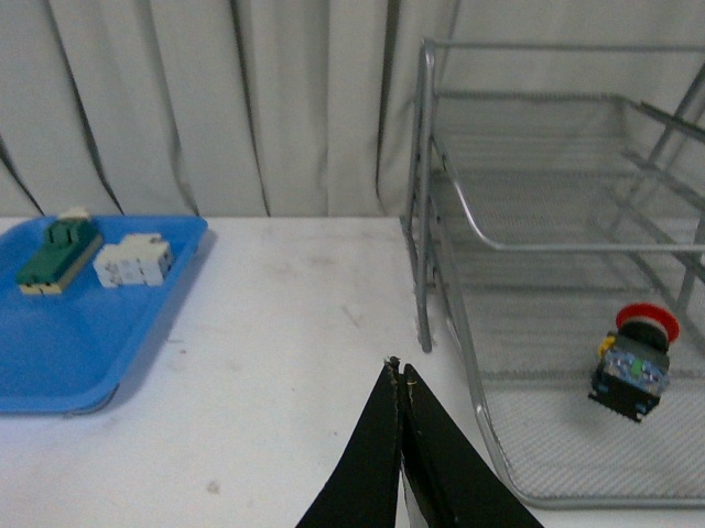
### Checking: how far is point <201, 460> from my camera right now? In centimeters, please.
About 33.1cm

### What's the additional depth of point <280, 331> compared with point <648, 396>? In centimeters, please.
About 21.4cm

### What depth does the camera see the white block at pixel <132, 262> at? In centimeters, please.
About 49.0cm

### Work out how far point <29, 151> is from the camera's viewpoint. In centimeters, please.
About 57.9cm

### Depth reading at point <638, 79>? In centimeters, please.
About 52.1cm

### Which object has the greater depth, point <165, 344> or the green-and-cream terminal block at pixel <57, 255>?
The green-and-cream terminal block at pixel <57, 255>

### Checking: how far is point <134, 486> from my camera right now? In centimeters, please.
About 31.4cm

